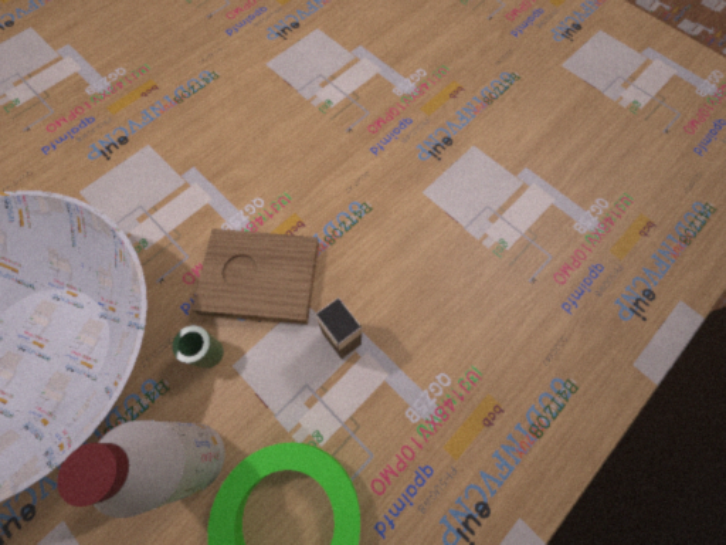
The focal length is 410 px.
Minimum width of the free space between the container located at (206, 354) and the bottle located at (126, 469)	4.6 cm
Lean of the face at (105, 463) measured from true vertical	90°
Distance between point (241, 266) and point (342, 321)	13.5 cm
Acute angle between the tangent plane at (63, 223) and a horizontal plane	50°
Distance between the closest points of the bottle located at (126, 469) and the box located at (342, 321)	12.2 cm
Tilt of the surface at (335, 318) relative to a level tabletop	0°
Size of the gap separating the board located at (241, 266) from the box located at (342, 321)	1.6 cm
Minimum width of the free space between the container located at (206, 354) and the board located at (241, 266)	2.0 cm
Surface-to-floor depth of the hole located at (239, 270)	0.4 cm
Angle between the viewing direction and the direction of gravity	21°
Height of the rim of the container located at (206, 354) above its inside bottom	4.0 cm
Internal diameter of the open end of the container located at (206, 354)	2.1 cm
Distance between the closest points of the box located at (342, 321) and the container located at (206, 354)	9.1 cm
